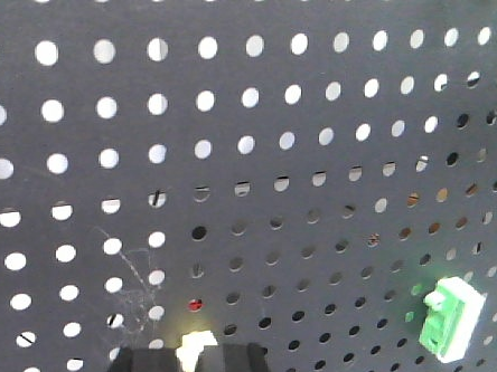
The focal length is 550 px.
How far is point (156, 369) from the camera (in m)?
0.099
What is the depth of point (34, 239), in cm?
17.4
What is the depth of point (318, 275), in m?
0.224
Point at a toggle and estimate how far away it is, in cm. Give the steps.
Position in the image: (448, 316)
Endpoints: (435, 355), (462, 279)
Size in the image = √((462 - 435)² + (355 - 279)²) = 81 px
Physical size ≈ 3.8 cm
Depth = focal length × physical size / size in the image = 550 × 3.8 / 81 = 25.8 cm
